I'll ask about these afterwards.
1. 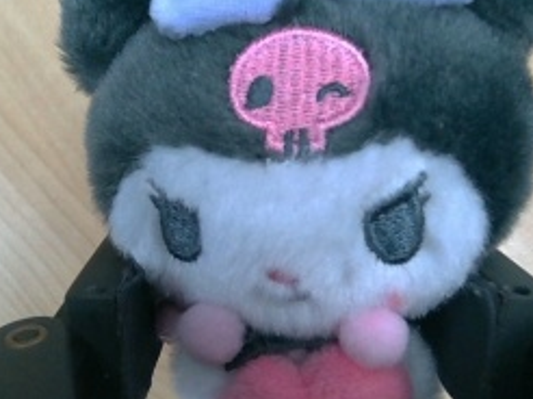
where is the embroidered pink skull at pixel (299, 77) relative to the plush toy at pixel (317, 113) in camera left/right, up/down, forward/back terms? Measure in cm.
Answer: left by 0.2cm / up by 0.5cm / back by 0.1cm
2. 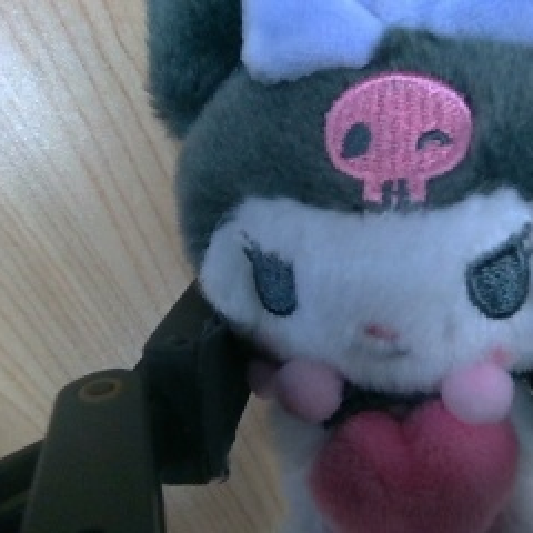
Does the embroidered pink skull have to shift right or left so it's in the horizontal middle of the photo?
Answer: left
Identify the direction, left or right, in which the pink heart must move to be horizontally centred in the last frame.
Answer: left
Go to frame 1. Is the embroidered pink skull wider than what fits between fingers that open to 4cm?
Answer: no
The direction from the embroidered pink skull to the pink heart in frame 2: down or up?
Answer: down
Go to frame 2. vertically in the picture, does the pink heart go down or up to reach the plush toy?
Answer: up
